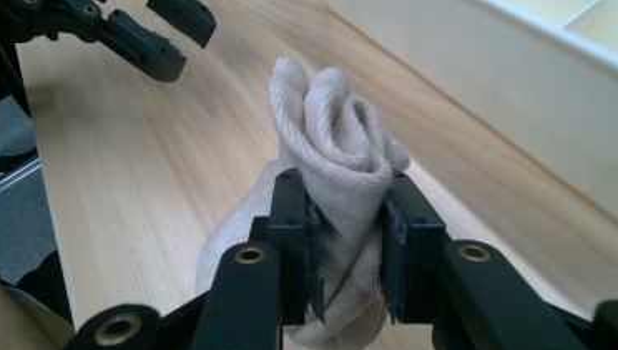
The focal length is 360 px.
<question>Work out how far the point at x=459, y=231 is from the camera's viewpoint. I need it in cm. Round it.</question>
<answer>17 cm from the camera.</answer>
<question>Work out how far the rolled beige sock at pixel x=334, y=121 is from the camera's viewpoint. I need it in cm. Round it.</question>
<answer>9 cm from the camera.</answer>
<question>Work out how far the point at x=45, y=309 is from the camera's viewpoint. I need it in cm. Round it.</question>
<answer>27 cm from the camera.</answer>
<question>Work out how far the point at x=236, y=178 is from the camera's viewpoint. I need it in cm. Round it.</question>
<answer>22 cm from the camera.</answer>
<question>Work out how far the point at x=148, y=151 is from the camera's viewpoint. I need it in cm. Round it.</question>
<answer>24 cm from the camera.</answer>
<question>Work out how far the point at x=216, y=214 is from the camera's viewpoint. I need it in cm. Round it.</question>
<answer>21 cm from the camera.</answer>
